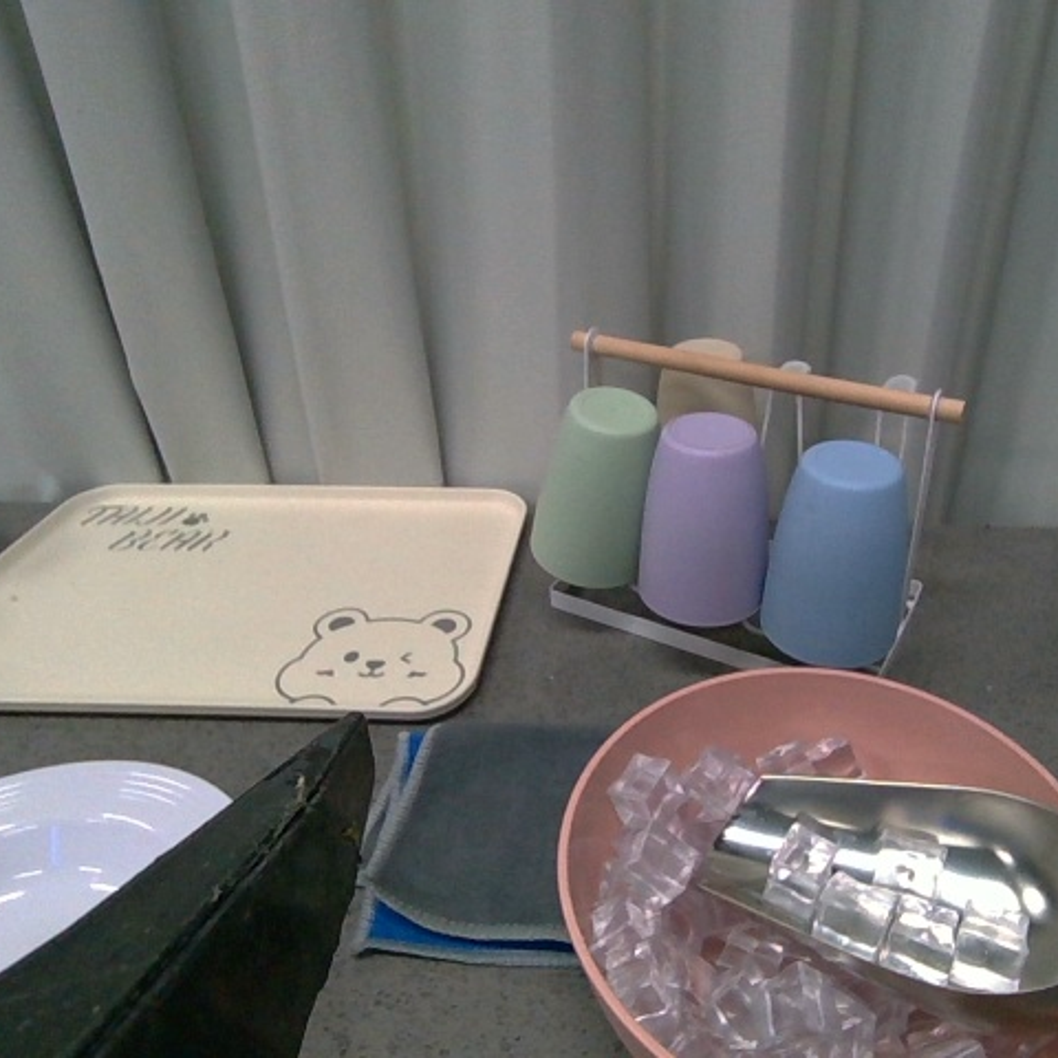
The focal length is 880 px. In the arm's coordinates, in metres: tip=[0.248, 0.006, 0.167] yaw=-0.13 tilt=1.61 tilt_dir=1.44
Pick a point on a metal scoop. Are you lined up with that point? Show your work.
Metal scoop: pixel (975, 873)
Where the gripper would land if lowered straight down: below the image
Gap right in the image ≈ 0.107 m
Gap up in the image ≈ 0.144 m
Image right, in the arm's axes = (cos(yaw), sin(yaw)) = (cos(-0.13), sin(-0.13)) = (0.992, -0.130)
Image up, in the arm's axes = (-sin(yaw), cos(yaw)) = (0.130, 0.992)
Move = gap right * image right + gap up * image up = 0.107 * (0.992, -0.130) + 0.144 * (0.130, 0.992) = (0.125, 0.129) m
New position = tip + move = (0.248, 0.006) + (0.125, 0.129) = (0.373, 0.135) m
Length of the move = sqrt(0.125^2 + 0.129^2) = 0.180 m
Lined up (within 0.02 m)? 0.180 >= 0.02, so no
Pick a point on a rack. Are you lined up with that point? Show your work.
Rack: pixel (761, 375)
Where the gripper would land if lowered straight down: below the image
Gap right in the image ≈ 0.061 m
Gap up in the image ≈ 0.435 m
Image right, in the arm's axes = (cos(yaw), sin(yaw)) = (cos(-0.13), sin(-0.13)) = (0.992, -0.130)
Image up, in the arm's axes = (-sin(yaw), cos(yaw)) = (0.130, 0.992)
Move = gap right * image right + gap up * image up = 0.061 * (0.992, -0.130) + 0.435 * (0.130, 0.992) = (0.117, 0.424) m
New position = tip + move = (0.248, 0.006) + (0.117, 0.424) = (0.365, 0.430) m
Length of the move = sqrt(0.117^2 + 0.424^2) = 0.440 m
Lined up (within 0.02 m)? 0.440 >= 0.02, so no
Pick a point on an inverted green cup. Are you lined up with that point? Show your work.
Inverted green cup: pixel (596, 486)
Where the gripper would land if lowered straight down: below the image
Gap right in the image ≈ -0.038 m
Gap up in the image ≈ 0.385 m
Image right, in the arm's axes = (cos(yaw), sin(yaw)) = (cos(-0.13), sin(-0.13)) = (0.992, -0.130)
Image up, in the arm's axes = (-sin(yaw), cos(yaw)) = (0.130, 0.992)
Move = gap right * image right + gap up * image up = -0.038 * (0.992, -0.130) + 0.385 * (0.130, 0.992) = (0.012, 0.387) m
New position = tip + move = (0.248, 0.006) + (0.012, 0.387) = (0.260, 0.393) m
Length of the move = sqrt(0.012^2 + 0.387^2) = 0.387 m
Lined up (within 0.02 m)? 0.387 >= 0.02, so no
